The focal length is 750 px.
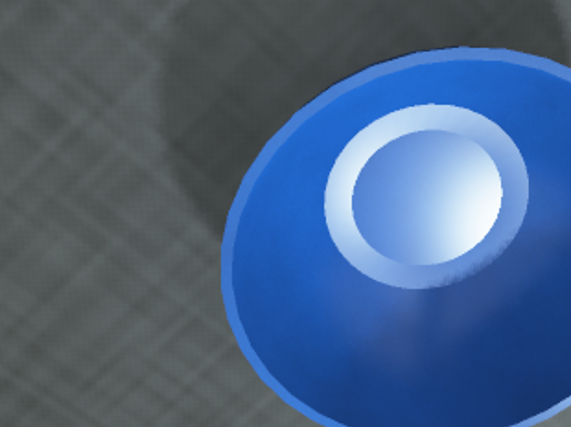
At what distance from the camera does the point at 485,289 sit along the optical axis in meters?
0.243

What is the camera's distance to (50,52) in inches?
8.45

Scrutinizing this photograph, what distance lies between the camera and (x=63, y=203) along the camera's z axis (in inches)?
9.34

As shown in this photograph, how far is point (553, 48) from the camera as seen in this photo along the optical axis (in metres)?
0.213

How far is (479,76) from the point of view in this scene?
0.651ft

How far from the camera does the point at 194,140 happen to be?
227 mm

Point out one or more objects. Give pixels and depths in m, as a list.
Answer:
- bowl (448, 247): 0.241 m
